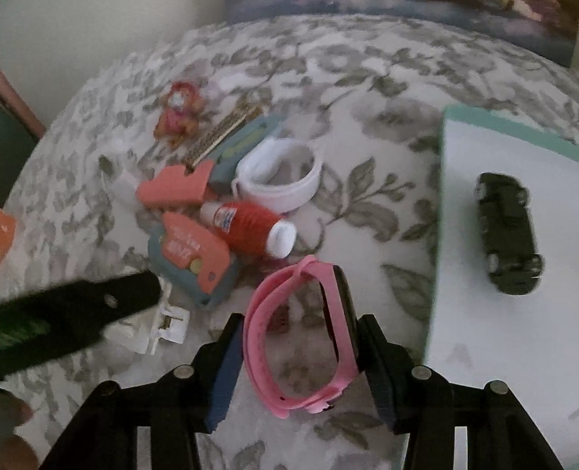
What's the distance to the spot at <327, 73> from the camera position in centimeters? Digits only.
Answer: 24.0
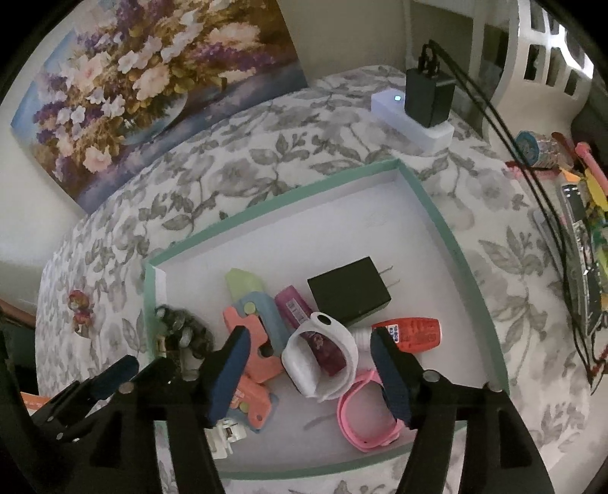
What's the distance to the spot at <238, 414> from the camera position in centimeters? Digits only.
Answer: 15.5
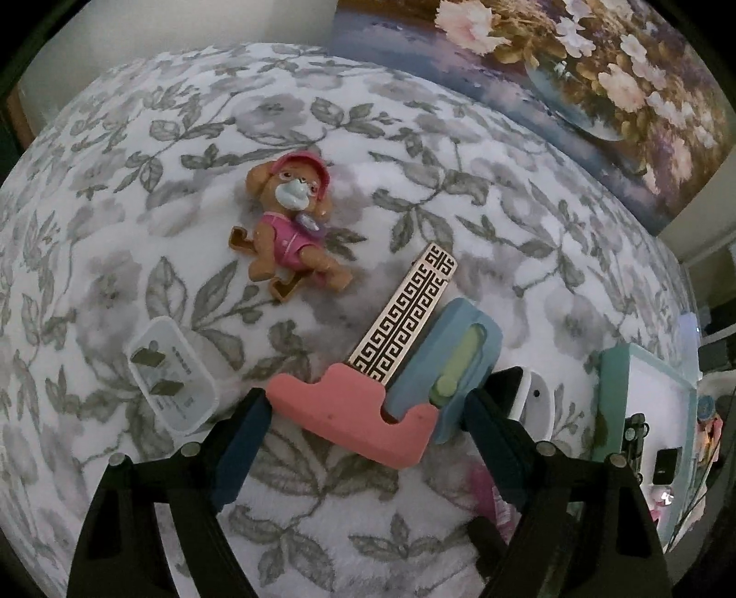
What's the distance to the spot at <443, 114> from the camera position in centimeters? Digits only.
Answer: 21.9
